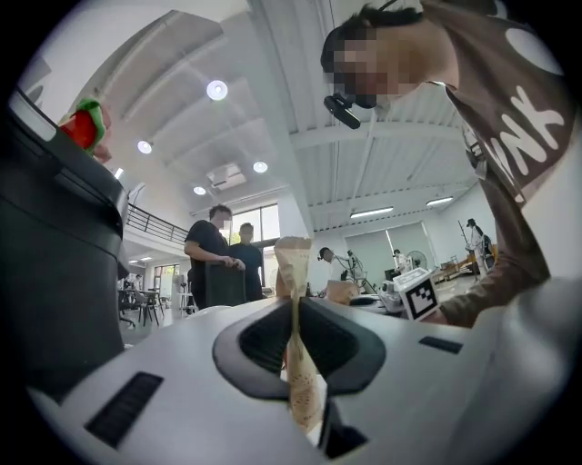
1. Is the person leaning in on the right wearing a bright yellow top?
No, it's brown.
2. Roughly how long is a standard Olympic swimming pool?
50 metres
3. depth of the point at (415, 224)
Roughly is fine.
14 ft
4. Tell me the distance between the camera and the point at (321, 114). Roughly is fine.
4 ft
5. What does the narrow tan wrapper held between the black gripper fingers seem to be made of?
Paper
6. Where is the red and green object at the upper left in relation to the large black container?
The red and green object is on the top edge of the black container.
7. How far from the camera would you say the point at (333, 133) is? Roughly is fine.
5 ft
